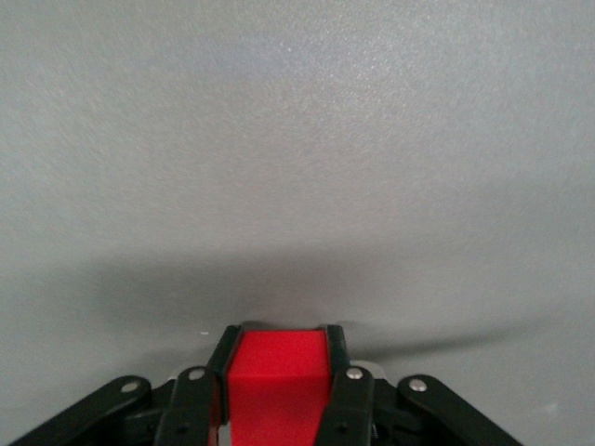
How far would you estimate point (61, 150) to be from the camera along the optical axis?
0.490 feet

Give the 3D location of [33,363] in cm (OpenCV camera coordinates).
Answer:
(-12.0, 6.3, 16.1)

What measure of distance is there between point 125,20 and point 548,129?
0.178 metres

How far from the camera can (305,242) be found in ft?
0.503

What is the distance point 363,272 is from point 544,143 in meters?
0.092

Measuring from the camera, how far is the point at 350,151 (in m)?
0.149

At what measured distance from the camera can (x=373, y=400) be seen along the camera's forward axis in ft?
0.343

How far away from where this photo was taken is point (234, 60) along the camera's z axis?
0.474 ft

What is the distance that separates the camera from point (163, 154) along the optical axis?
0.490 feet

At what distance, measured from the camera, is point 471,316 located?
0.157 meters

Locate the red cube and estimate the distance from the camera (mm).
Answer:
[277, 381], 119 mm

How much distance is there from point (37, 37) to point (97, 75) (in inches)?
1.08

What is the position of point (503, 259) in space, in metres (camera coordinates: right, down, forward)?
(0.087, 0.015, 0.153)

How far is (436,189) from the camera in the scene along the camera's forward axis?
15.0 centimetres

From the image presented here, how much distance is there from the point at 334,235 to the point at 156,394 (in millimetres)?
87
